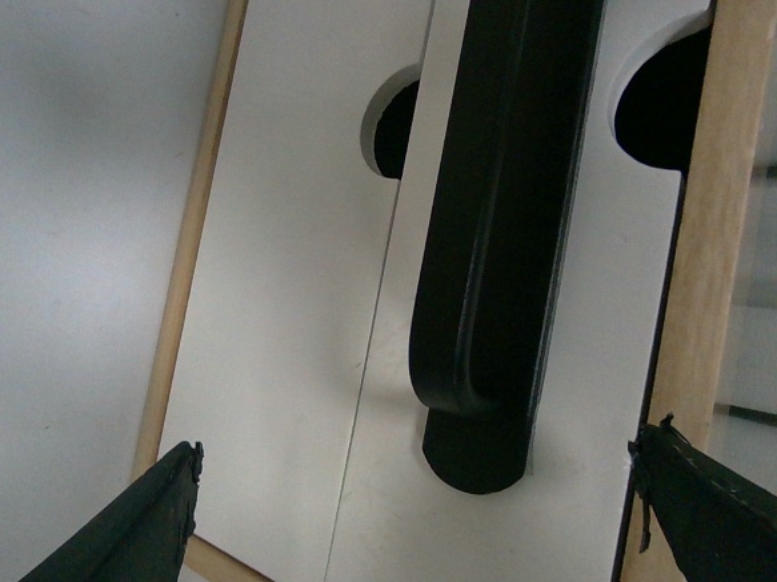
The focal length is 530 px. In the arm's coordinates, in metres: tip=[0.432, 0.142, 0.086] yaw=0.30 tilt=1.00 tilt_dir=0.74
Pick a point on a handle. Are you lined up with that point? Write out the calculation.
Handle: at (497, 232)
Spot straight below the gripper: (1, 335)
Gap right in the picture: about 0.035 m
Gap up in the picture: about 0.040 m
Picture right, in the arm's axes = (cos(yaw), sin(yaw)) = (cos(0.30), sin(0.30)) = (0.955, 0.296)
Picture up, in the arm's axes = (-sin(yaw), cos(yaw)) = (-0.296, 0.955)
Move = gap right * picture right + gap up * picture up = 0.035 * (0.955, 0.296) + 0.040 * (-0.296, 0.955) = (0.022, 0.049) m
Goal = tip + move = (0.432, 0.142) + (0.022, 0.049) = (0.454, 0.191) m
Distance to move = sqrt(0.022^2 + 0.049^2) = 0.054 m
Lined up (within 0.02 m)? 0.054 >= 0.02, so no
